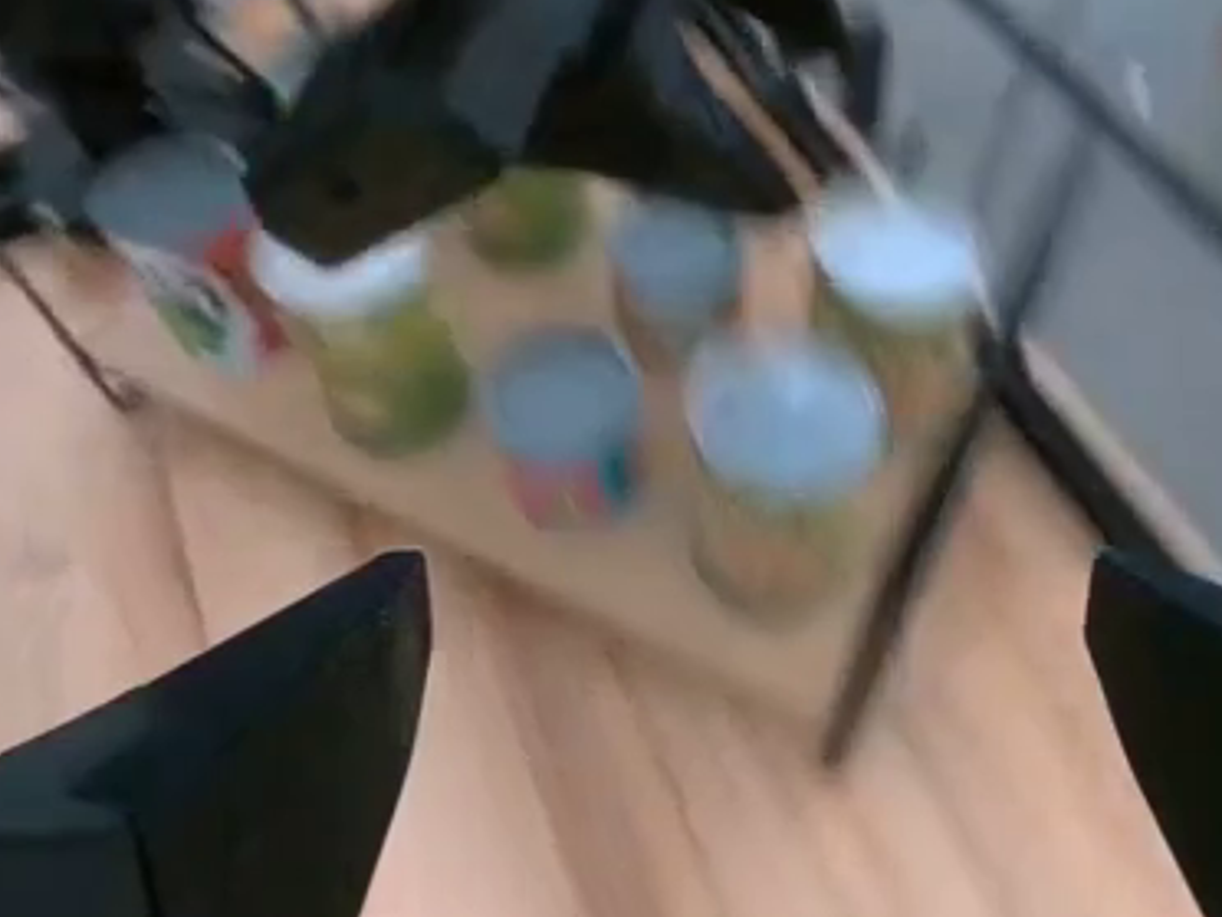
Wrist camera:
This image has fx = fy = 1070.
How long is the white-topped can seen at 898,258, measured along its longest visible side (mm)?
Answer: My estimate is 101 millimetres.
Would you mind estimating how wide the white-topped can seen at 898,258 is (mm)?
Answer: Looks like 62 millimetres.
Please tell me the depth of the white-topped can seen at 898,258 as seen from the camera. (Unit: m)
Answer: Close to 0.410 metres.
